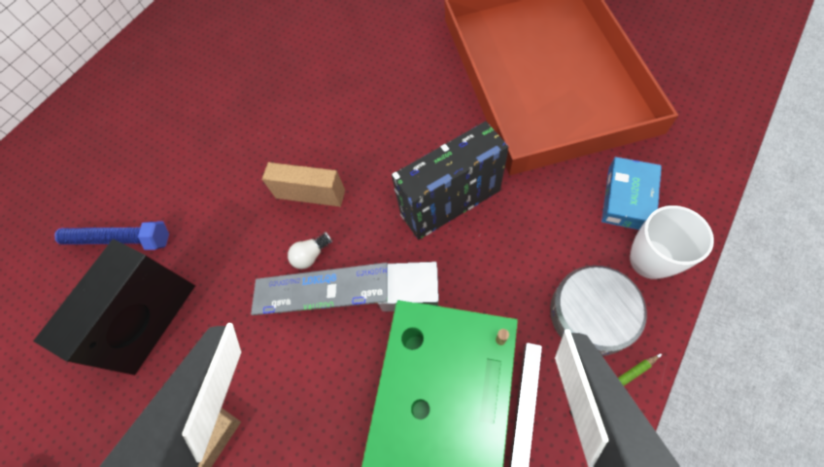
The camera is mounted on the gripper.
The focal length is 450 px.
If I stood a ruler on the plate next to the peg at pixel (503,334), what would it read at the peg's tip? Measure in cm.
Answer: 2.5 cm
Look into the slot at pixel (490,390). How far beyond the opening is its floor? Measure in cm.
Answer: 0.4 cm
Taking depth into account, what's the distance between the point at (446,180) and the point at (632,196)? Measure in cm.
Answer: 21.2 cm
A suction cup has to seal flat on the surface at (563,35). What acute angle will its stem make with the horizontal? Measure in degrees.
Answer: 90°
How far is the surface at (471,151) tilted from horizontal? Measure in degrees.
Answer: 0°
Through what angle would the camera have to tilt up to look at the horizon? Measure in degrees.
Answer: 65°
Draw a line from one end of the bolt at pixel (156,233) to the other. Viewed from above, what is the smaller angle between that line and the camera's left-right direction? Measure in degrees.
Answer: 1°
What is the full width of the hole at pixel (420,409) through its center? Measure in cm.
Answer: 1.7 cm
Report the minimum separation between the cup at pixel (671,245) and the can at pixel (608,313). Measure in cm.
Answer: 2.1 cm
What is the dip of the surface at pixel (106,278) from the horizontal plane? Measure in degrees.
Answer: 0°
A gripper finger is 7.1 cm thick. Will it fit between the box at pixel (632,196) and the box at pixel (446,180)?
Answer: yep
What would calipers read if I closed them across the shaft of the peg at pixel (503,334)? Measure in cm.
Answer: 0.9 cm
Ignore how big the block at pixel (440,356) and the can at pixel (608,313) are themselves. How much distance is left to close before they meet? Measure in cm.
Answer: 4.4 cm
